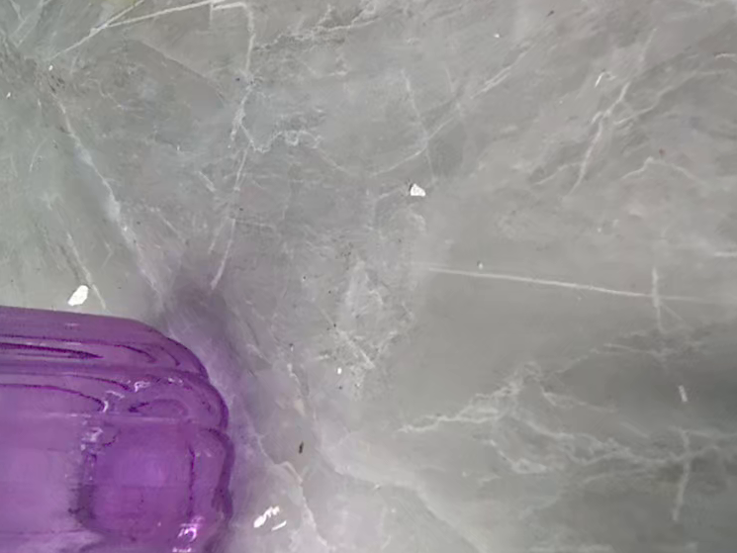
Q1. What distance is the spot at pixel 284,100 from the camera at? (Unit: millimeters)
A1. 264 millimeters

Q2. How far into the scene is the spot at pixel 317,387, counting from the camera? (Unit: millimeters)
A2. 222 millimeters

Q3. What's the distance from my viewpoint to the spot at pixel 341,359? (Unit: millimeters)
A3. 219 millimeters

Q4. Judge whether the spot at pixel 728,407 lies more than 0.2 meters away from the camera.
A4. No

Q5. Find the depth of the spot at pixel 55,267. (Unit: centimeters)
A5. 32.0 centimeters

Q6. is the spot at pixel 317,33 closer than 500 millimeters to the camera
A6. Yes

